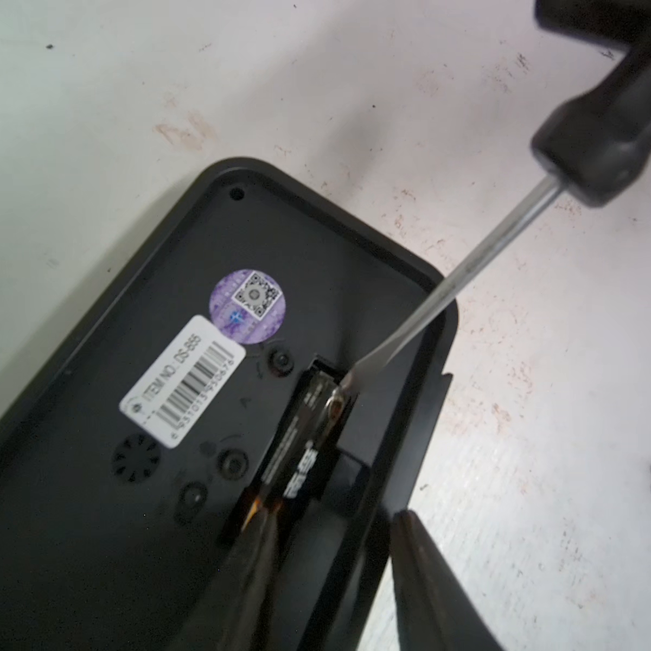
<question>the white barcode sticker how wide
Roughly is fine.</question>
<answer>19 mm</answer>
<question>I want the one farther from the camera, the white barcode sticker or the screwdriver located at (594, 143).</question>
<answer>the white barcode sticker</answer>
